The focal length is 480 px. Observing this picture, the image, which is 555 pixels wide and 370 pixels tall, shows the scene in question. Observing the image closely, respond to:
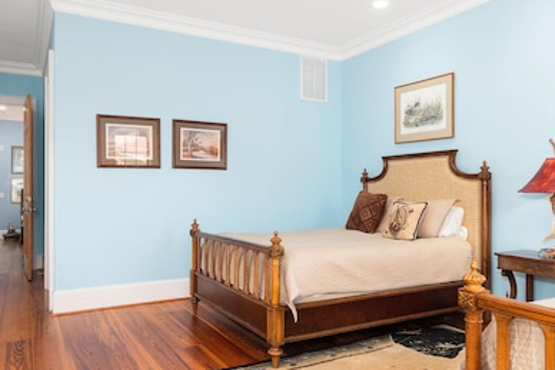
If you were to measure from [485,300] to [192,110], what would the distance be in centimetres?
384

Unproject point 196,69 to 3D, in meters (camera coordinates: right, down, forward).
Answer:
(-0.78, -1.15, 4.88)

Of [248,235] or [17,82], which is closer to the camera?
[248,235]

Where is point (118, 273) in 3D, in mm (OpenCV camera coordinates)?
(-1440, 818, 4551)

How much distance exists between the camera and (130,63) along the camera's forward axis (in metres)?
4.60

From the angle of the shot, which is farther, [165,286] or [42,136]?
[42,136]

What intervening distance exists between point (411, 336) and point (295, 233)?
1.42m

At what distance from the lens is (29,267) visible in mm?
5791

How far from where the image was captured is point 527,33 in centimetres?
342

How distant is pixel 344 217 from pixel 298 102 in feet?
4.76

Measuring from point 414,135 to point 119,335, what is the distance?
3063mm

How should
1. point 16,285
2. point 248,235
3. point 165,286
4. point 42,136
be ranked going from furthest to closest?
point 42,136
point 16,285
point 165,286
point 248,235

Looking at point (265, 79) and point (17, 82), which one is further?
point (17, 82)

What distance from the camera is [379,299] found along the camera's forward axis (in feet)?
10.5

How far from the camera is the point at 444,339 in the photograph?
324 centimetres

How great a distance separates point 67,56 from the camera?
4.35 m

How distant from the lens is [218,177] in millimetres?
5012

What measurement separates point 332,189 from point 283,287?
2796 mm

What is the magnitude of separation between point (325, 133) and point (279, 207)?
3.42 feet

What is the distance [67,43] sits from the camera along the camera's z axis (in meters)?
4.36

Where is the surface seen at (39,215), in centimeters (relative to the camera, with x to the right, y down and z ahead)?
(-309, 40, 666)

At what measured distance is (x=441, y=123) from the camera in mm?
4187

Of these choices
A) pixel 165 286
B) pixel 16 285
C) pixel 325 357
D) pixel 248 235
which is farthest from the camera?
pixel 16 285
